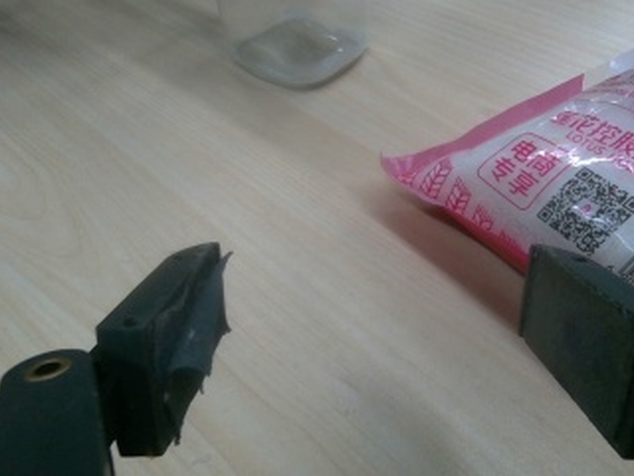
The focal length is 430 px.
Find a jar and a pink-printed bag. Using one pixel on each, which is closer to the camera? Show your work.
Jar: at (296, 38), depth ≈ 27.1 cm
Pink-printed bag: at (603, 173), depth ≈ 12.4 cm
Depths: 12.4 < 27.1
Closer: pink-printed bag
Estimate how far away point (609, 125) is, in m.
0.13
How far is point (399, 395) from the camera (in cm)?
14.5
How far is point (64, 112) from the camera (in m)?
0.23
